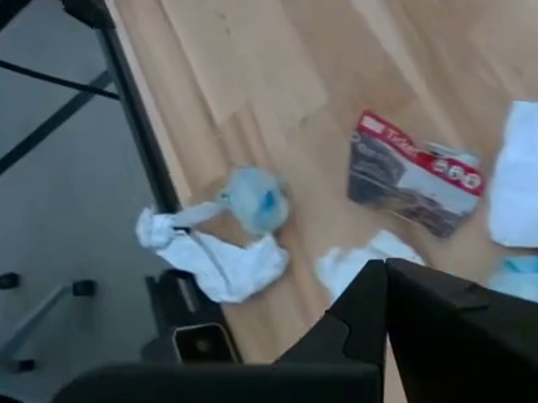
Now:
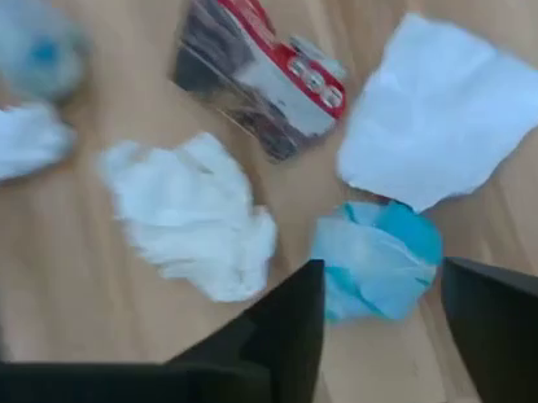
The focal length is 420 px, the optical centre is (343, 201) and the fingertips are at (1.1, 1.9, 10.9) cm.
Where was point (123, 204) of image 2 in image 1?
[333, 293]
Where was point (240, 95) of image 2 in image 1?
[402, 197]
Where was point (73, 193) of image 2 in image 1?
[293, 295]
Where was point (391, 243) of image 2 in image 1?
out of view
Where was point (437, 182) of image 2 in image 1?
out of view
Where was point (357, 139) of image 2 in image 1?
[500, 206]
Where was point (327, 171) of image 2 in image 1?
[482, 238]
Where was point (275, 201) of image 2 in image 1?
[446, 269]
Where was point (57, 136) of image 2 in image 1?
[281, 257]
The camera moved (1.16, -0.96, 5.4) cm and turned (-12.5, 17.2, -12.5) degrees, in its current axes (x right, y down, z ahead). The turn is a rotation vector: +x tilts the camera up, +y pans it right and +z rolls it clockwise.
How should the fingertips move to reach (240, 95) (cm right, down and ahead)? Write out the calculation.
Same point in image 1: (402, 197)
Lens distortion: small
With the camera's turn undone = (402, 197) rotated by (12.5, -17.2, 12.5) degrees = (285, 103)
Shift in x = 285 - 240 = 45 px
Pixels from centre = 285 - 343 = -58 px
Depth = (focal length * move right - pixels from centre * move ahead) / shift = (420 * 1.16 - (-58) * 5.4) / 45 = (487.2 - (-313.2)) / 45 = 800.4 / 45 = 17.8 cm
Right of the camera = (x - centre x) * depth / focal length = (240 - 343) * 17.8 / 420 = -4.4 cm
Down from the camera = (y - centre y) * depth / focal length = (95 - 201) * 17.8 / 420 = -4.5 cm
From the fingertips = (right, down, depth) - fingertips = (-4.4, -4.5, 17.8) - (1.1, 1.9, 10.9) = (-5.5, -6.4, 6.9) cm
Is that point where the fingertips would close? no
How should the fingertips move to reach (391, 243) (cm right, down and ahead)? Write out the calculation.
Same point in image 1: out of view, so can't triangulate
Depth ≈ 15.8 cm
Right of the camera = (x - centre x) * depth / focal length = (391 - 343) * 15.8 / 420 = 1.8 cm
Down from the camera = (y - centre y) * depth / focal length = (243 - 201) * 15.8 / 420 = 1.6 cm
From the fingertips = (right, down, depth) - fingertips = (1.8, 1.6, 15.8) - (1.1, 1.9, 10.9) = (0.7, -0.3, 4.9) cm
Is that point where the fingertips would close? no
